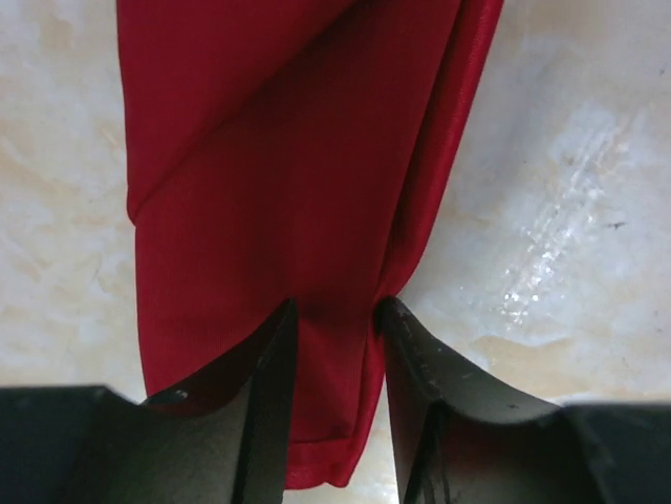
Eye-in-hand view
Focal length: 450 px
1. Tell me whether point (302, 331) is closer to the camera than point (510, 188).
No
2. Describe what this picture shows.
A folded dark red cloth lies on a shiny, mottled cream and white surface, with two black gripper fingers reaching in from the bottom near its right edge.
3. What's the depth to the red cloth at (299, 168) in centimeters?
13.1 centimetres
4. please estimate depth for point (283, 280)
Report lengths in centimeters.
14.6 centimetres
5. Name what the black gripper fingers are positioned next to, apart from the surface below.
the folded red cloth
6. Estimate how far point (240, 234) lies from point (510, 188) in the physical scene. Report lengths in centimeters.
8.1 centimetres
